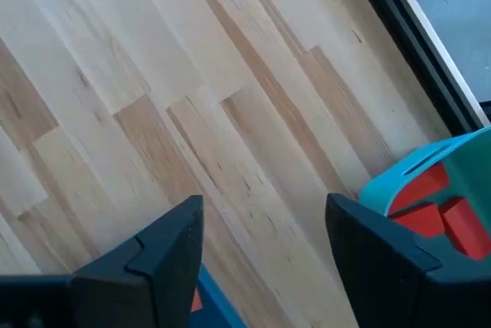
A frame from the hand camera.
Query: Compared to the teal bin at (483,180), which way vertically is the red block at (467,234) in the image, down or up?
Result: down
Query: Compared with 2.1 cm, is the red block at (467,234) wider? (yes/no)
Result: yes
